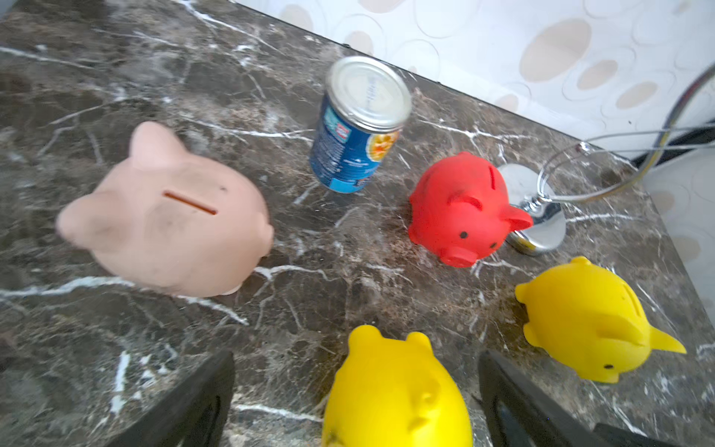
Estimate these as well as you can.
Query: Fingertips: closer than 20 centimeters to the yellow piggy bank at 396,402? Yes or no?
Result: Yes
Query: To center the pink pig at 172,224 on the gripper's axis, what sideways and vertical motion is required? (in cm)
Result: Left by 11.0 centimeters, up by 1.9 centimeters
Query: Is the gripper more to the left than the red piggy bank at 465,218 is? Yes or no?
Result: Yes
Query: What's the approach-axis offset to the blue-labelled soup can at 366,107 from the fingertips? (in cm)
Result: 18.5 centimeters
Query: how about the blue-labelled soup can at 366,107, up or down from the gripper axis in the gripper cam?
Result: Up
Query: Tell me if the blue-labelled soup can at 366,107 is further right than the fingers. Yes or no?
Result: Yes
Query: The pink pig at 172,224: how far in front of the fingers, along the direction the hand points? (in cm)
Result: 7.3 centimeters
